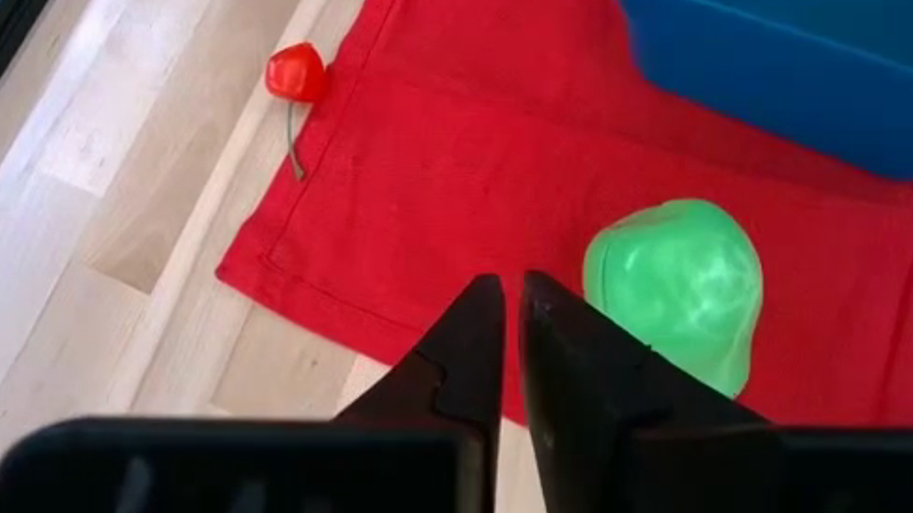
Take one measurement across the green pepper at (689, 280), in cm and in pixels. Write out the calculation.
Physical span ~ 4.6 cm
Endpoints: (610, 226), (755, 325)
Apparent span = sqrt((755 - 610)**2 + (325 - 226)**2) = 176 px
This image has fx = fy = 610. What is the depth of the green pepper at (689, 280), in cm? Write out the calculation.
Distance from the camera = focal length * physical span / apparent span = 610 * 4.6 / 176 = 15.9 cm
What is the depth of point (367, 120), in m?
0.244
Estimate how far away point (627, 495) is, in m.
0.050
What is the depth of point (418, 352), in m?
0.075
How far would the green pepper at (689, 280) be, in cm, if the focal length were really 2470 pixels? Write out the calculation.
Distance from the camera = focal length * physical span / apparent span = 2470 * 4.6 / 176 = 64.6 cm
